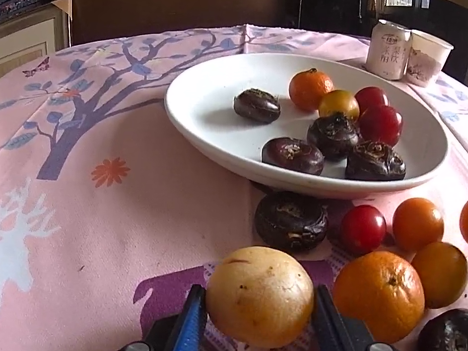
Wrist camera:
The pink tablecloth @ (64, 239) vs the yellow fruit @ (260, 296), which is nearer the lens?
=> yellow fruit
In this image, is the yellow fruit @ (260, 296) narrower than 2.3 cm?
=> No
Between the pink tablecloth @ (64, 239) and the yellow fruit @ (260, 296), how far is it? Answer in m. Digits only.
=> 0.143
